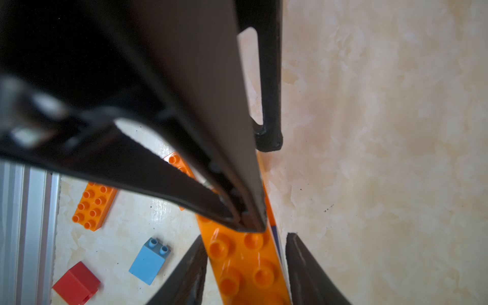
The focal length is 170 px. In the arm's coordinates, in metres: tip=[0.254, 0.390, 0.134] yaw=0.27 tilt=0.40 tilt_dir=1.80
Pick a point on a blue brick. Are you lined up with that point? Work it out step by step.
Blue brick: at (148, 263)
Where the gripper would land: (246, 244)
Gap right in the image: about -0.118 m
Gap up in the image: about -0.089 m
Image right, in the arm's axes = (cos(yaw), sin(yaw)) = (cos(0.27), sin(0.27)) = (0.964, 0.267)
Image up, in the arm's axes = (-sin(yaw), cos(yaw)) = (-0.267, 0.964)
Move = gap right * image right + gap up * image up = -0.118 * (0.964, 0.267) + (-0.089) * (-0.267, 0.964) = (-0.090, -0.117) m
Goal = tip + move = (0.254, 0.390) + (-0.090, -0.117) = (0.164, 0.273) m
Distance to move = sqrt((-0.090)^2 + (-0.117)^2) = 0.148 m
Lined up (within 0.02 m)? 0.148 >= 0.02, so no
